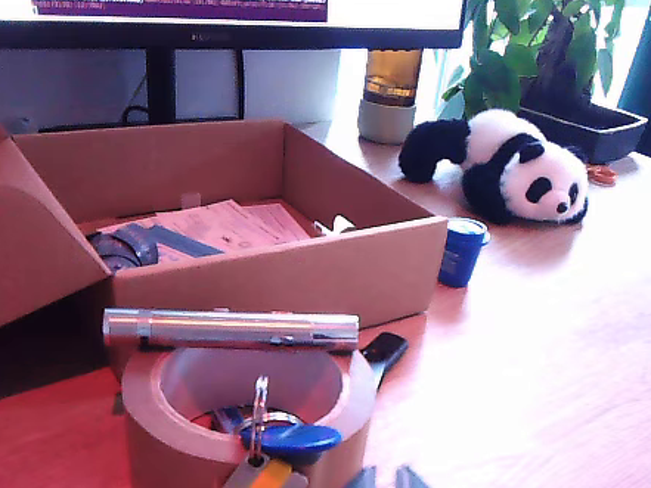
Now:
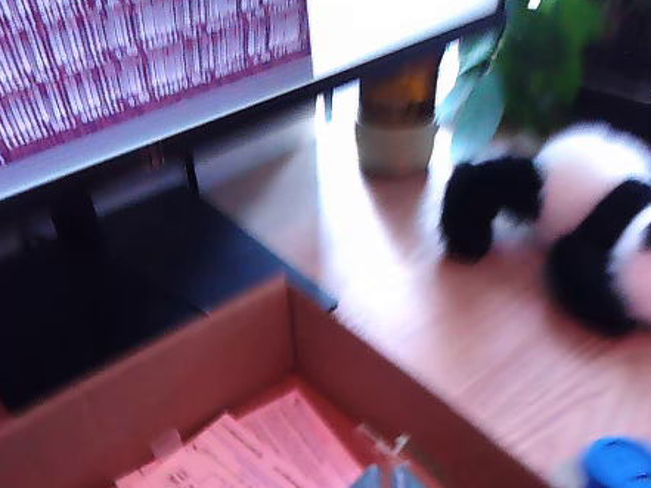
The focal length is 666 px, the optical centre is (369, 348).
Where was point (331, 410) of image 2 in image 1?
[298, 214]
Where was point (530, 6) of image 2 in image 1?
[491, 48]
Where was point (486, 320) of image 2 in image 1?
hidden
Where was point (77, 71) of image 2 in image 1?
out of view
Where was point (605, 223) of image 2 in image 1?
[503, 155]
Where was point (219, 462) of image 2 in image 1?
[221, 216]
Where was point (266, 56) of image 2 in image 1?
out of view
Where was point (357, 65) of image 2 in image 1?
[357, 29]
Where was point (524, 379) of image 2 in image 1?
hidden
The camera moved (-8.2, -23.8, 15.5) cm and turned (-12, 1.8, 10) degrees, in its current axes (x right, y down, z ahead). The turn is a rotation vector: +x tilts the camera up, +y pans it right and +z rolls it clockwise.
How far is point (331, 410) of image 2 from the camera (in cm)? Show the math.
Match in image 1: (298, 214)
Lens distortion: small
Without the rotation = (298, 214) rotated by (12, -1.8, -10) degrees = (235, 78)
Shift in y = 78 - 410 = -332 px
Pixels from centre = 78 - 348 = -270 px
Depth = (focal length × move down - pixels from centre × move ahead) / shift = (666 × (-23.8) - (-270) × 15.5) / (-332) = (-15850.8 - (-4185)) / (-332) = -11665.8 / (-332) = 35.1 cm
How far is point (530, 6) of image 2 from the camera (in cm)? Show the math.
Match in image 1: (491, 48)
Lens distortion: small
Without the rotation = (491, 48) rotated by (12, -1.8, -10) degrees = (410, -156)
Shift in y = -156 - 6 = -162 px
Pixels from centre = -156 - 348 = -504 px
Depth = (focal length × move down - pixels from centre × move ahead) / shift = (666 × (-23.8) - (-504) × 15.5) / (-162) = (-15850.8 - (-7812)) / (-162) = -8038.8 / (-162) = 49.6 cm
